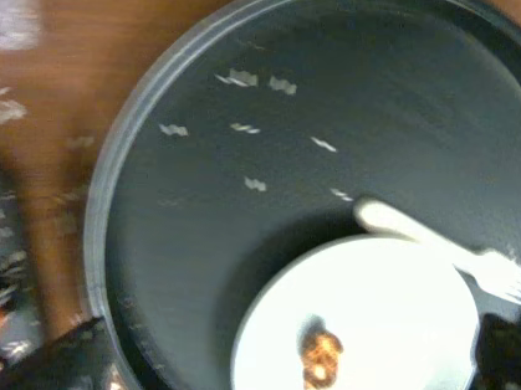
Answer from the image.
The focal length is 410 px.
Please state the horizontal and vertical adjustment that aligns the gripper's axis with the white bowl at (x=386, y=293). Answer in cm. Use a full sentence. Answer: In the gripper's own frame, pointing the fingers straight at the white bowl at (x=386, y=293) calls for a shift of 6.7 centimeters to the right and 12.9 centimeters down.
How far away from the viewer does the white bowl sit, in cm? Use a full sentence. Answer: The white bowl has a depth from the camera of 30.4 centimeters.
